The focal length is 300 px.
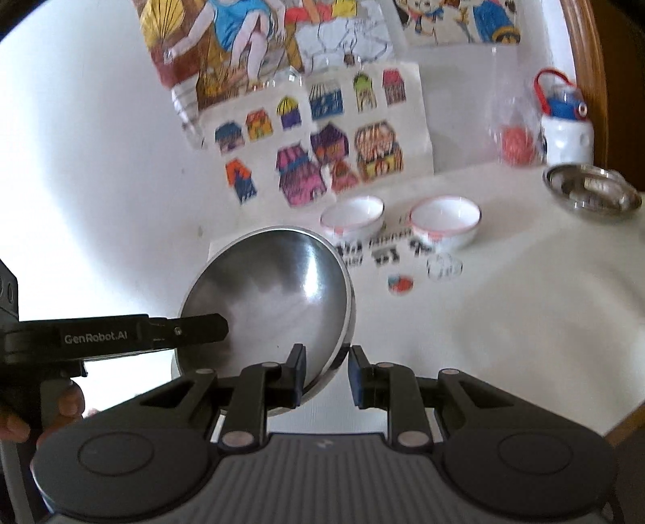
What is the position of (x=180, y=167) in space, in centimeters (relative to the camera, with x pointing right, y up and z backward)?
(-25.5, 19.8, -44.9)

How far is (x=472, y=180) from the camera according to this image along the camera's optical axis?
17.64 inches

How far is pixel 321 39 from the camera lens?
35.1 cm

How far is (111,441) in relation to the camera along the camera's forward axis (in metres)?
0.042

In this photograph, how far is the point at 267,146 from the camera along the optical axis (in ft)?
1.479

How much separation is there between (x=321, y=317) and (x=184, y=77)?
453 mm

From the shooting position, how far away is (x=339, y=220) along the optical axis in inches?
16.73

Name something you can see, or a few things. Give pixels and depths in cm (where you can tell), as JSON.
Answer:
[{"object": "clear bag", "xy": [514, 145]}, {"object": "shallow steel dish", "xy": [590, 191]}, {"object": "steel bowl", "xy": [274, 290], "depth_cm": 18.1}, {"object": "white table", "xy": [503, 322], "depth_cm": 23.6}]

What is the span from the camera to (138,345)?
121mm

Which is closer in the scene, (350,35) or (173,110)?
(350,35)

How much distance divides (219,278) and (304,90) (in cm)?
36.6

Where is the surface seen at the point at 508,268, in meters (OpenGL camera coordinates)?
(0.197, 0.013, -0.281)

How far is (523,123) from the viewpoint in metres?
0.403

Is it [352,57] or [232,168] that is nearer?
[352,57]

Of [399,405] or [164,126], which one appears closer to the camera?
[399,405]

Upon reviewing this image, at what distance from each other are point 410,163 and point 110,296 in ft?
2.404

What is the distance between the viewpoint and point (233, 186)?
48.6cm

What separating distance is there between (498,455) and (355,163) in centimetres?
50.1
